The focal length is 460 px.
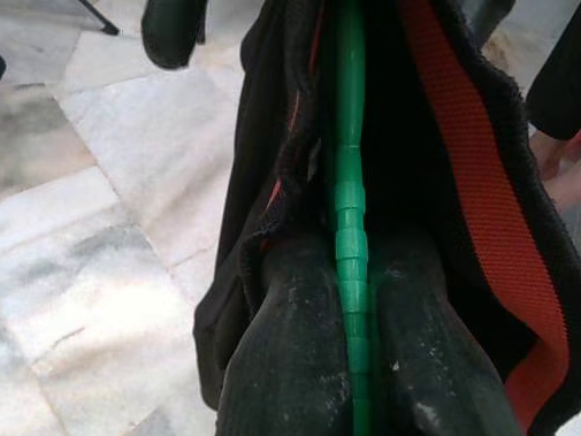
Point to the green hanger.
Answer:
(349, 184)

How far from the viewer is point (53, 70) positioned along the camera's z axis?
1.103m

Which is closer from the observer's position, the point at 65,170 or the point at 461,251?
the point at 461,251

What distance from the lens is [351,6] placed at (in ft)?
0.272

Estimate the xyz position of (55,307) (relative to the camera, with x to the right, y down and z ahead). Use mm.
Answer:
(-412, 159, 823)

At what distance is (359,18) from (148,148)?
97.1 centimetres

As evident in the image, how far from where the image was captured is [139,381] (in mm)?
762

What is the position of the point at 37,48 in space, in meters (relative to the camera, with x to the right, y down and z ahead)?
(-0.605, -0.405, 1.139)

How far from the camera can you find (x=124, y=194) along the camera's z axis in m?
0.940

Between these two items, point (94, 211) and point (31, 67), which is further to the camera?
point (31, 67)

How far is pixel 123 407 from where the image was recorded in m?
0.741

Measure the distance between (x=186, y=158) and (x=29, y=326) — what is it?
0.429 m

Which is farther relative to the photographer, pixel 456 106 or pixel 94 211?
pixel 94 211

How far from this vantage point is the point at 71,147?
99.6 centimetres

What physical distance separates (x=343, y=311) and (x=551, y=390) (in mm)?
44

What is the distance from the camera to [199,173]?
0.968m

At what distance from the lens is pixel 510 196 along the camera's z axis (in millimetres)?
72

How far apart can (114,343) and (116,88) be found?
0.594 m
